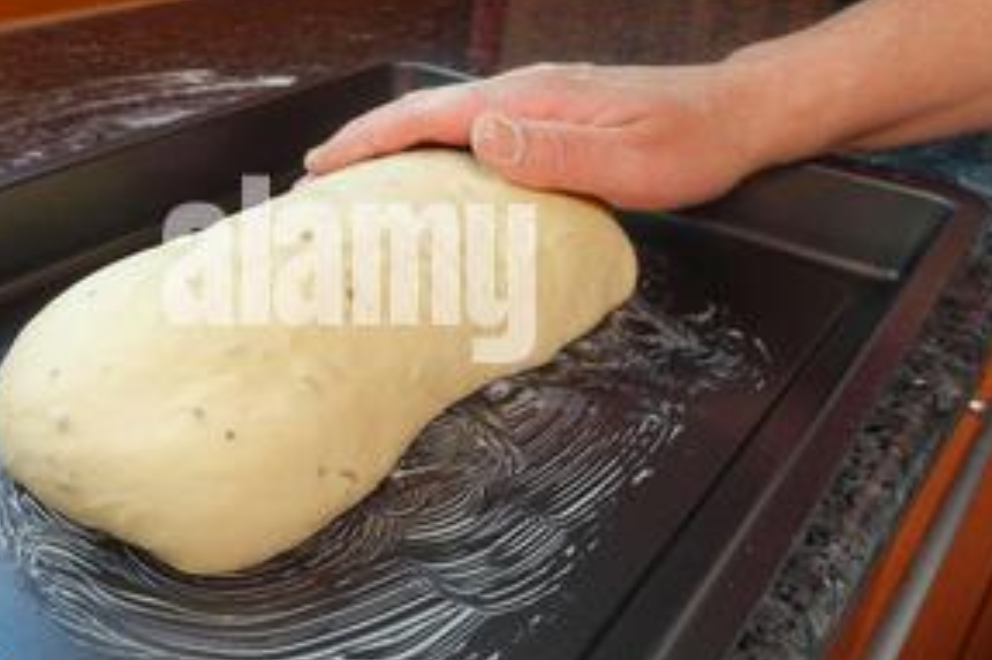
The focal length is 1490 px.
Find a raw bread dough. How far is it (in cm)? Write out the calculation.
Position in the image: (274, 385)
Opposite edges: (12, 475), (627, 240)
Span in the image = sqrt((627 - 12)**2 + (475 - 240)**2) = 658 px
Real span ~ 25.0 cm
Depth = focal length * real span / span in the image = 1490 * 25.0 / 658 = 56.6 cm
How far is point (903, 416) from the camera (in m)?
0.611
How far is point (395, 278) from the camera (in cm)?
62.9
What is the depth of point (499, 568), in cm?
56.7
